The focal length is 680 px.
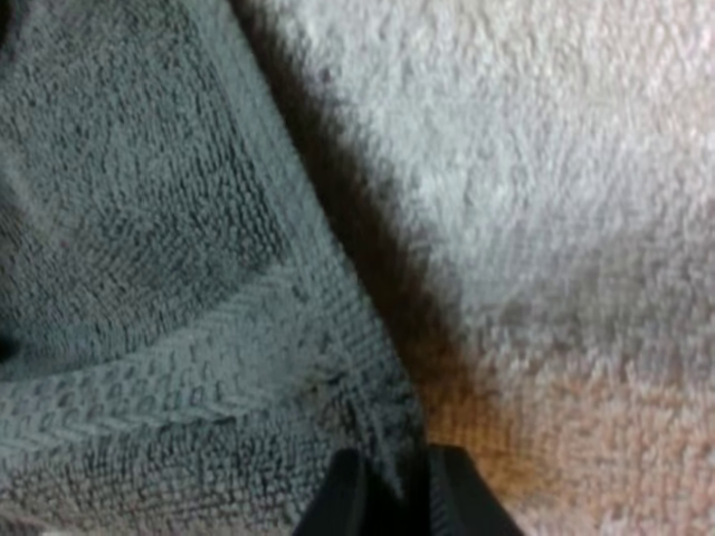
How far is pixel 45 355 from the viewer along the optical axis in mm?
174

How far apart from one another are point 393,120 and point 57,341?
101 millimetres

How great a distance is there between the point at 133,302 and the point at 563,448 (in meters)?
0.101

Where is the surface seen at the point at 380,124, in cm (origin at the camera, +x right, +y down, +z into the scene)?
(0.3, -3.1, 13.8)

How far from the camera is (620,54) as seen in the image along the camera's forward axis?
0.387 ft

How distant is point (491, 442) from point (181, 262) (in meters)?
0.079

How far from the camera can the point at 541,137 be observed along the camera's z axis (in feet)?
0.419

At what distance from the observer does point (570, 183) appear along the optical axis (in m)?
0.128

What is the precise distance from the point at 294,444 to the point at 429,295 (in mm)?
43

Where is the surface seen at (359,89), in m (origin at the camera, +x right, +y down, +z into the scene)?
(-0.001, -0.038, 0.138)

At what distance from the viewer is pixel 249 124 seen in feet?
0.429

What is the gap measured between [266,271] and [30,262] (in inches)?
2.70

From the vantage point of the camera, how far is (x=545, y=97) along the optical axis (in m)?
0.125

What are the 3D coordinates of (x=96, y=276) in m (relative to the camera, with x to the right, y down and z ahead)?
(-0.062, -0.001, 0.159)

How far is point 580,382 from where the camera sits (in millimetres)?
141

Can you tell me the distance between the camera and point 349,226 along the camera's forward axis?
0.148 meters

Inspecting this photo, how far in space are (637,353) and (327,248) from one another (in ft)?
0.209

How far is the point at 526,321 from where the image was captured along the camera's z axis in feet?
0.462
